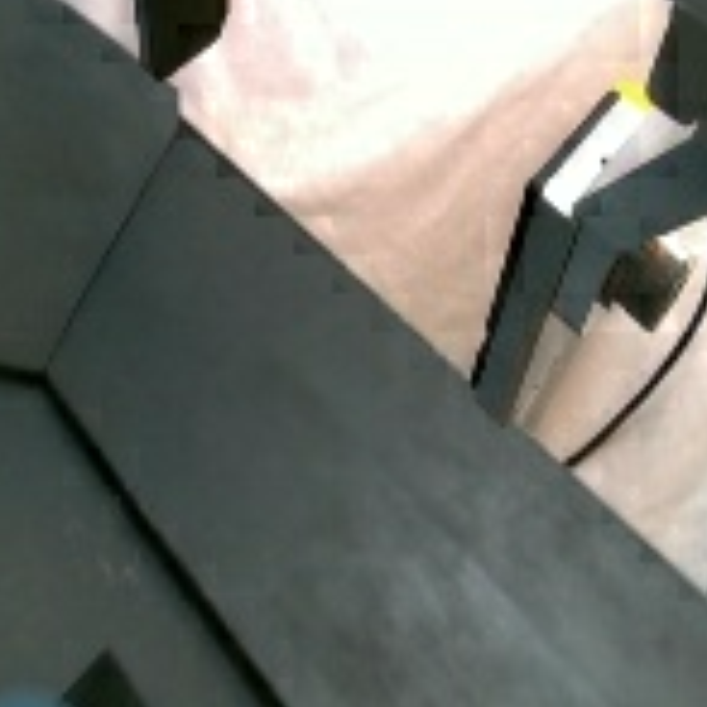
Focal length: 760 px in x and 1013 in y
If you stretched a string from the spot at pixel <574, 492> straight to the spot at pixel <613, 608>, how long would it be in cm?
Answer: 5.6
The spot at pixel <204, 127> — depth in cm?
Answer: 67.1
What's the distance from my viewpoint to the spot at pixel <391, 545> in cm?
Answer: 42.0
